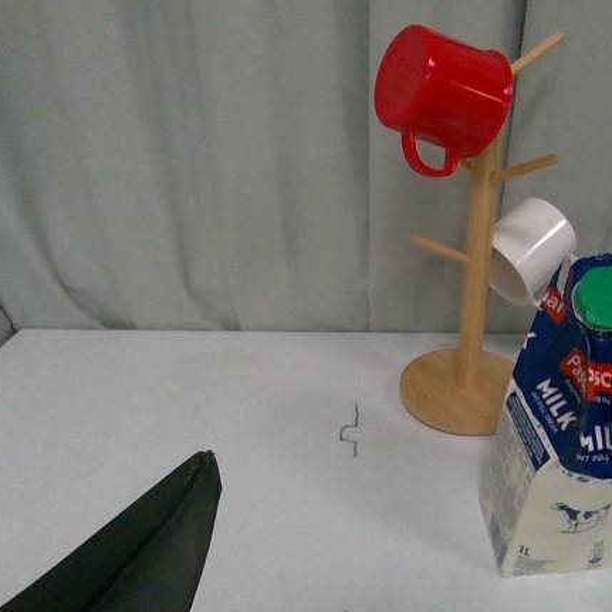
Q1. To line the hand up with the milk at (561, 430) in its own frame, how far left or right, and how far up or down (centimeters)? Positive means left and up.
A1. -9.0, -13.7

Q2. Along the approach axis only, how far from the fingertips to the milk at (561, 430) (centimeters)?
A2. 17.5

